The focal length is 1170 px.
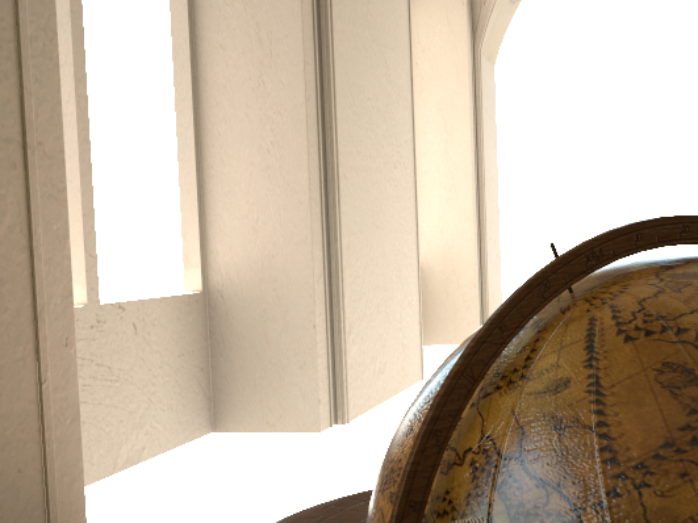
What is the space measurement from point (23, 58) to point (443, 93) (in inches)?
484

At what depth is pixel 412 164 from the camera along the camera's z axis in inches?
486

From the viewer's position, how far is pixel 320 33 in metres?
9.47

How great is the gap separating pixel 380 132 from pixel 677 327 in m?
9.73

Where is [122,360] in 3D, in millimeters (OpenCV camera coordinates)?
(-1536, 673, 7839)

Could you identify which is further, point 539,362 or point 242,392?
point 242,392

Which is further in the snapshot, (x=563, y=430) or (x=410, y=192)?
(x=410, y=192)

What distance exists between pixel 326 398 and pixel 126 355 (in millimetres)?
1993

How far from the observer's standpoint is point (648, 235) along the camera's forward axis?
158cm

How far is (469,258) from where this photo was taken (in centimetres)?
1671

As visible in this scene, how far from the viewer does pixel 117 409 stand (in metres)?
7.73

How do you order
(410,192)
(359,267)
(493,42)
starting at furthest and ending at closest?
1. (493,42)
2. (410,192)
3. (359,267)

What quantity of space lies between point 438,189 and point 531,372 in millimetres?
15474

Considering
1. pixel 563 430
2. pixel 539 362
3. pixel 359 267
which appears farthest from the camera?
pixel 359 267

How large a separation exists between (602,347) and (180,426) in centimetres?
758

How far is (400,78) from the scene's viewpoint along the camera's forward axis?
11.9m

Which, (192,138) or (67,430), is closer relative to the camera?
(67,430)

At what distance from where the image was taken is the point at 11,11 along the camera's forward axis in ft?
15.8

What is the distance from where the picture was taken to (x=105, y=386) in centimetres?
758

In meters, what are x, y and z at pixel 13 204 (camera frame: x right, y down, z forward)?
(-1.38, -0.23, 4.76)

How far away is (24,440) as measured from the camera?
4.74 m

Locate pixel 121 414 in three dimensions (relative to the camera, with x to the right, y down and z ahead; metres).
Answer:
(-1.54, 1.03, 7.78)

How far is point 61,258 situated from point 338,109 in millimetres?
4672
